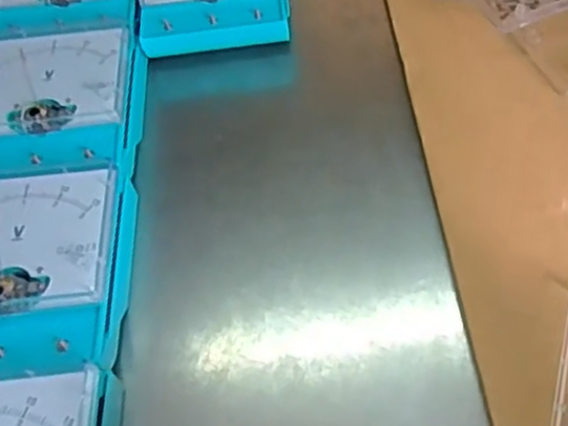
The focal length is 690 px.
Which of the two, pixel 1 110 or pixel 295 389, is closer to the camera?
pixel 295 389

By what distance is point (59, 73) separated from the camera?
44.1 cm

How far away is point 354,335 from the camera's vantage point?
362 millimetres

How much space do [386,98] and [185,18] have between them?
147 millimetres

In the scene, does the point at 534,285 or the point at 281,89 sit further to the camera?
the point at 281,89

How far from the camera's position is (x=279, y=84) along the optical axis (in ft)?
1.513

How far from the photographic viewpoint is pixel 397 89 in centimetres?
43.7

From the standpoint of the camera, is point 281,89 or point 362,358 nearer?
point 362,358

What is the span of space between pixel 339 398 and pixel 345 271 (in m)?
0.068

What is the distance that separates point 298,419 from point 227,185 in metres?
0.144

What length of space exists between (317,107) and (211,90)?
80 millimetres

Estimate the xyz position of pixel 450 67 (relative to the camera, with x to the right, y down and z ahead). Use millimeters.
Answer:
(109, -95, 431)

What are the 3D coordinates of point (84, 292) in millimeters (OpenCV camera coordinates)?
(-96, 37, 351)

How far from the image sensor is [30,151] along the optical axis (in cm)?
41.4

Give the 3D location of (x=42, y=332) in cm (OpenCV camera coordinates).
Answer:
(-11.6, 5.6, 35.3)

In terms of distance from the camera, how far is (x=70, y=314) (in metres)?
0.356

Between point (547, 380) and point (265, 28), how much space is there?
0.280 metres

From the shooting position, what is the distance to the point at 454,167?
397 mm

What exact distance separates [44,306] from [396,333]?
0.581 feet

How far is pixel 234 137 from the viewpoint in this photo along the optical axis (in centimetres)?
44.1

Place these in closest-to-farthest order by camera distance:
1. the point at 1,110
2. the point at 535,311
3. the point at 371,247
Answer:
the point at 535,311
the point at 371,247
the point at 1,110

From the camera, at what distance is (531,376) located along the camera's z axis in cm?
32.9

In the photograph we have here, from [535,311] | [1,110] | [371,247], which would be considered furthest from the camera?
[1,110]
